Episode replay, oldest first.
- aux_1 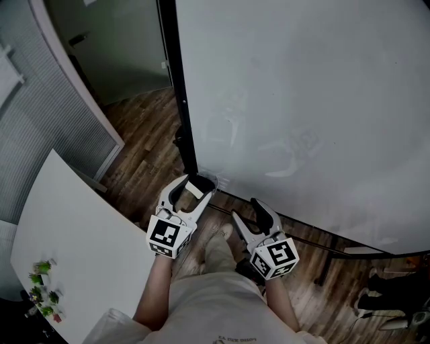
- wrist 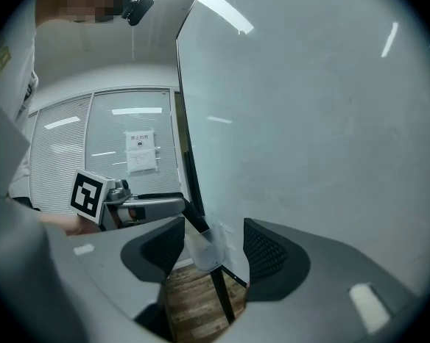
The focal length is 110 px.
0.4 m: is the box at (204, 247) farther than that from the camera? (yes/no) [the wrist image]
No
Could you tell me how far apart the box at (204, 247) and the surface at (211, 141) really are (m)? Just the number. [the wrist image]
0.198
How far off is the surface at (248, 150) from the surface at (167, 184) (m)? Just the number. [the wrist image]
1.247
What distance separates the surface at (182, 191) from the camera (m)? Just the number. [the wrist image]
1.278
